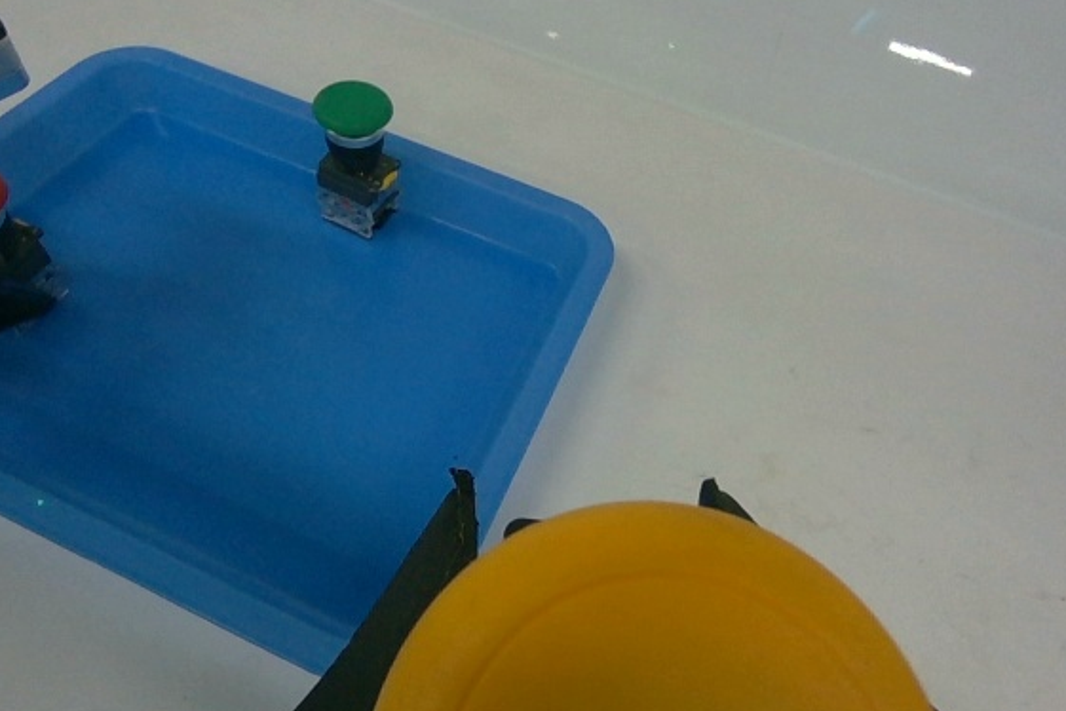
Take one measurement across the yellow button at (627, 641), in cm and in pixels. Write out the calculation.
Physical size: about 4.6 cm
Edge pixels: (407, 641), (894, 641)
Size in the image = 894 - 407 = 487 px
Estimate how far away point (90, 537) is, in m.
0.272
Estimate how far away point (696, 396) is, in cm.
38.2
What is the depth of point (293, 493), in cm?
32.1
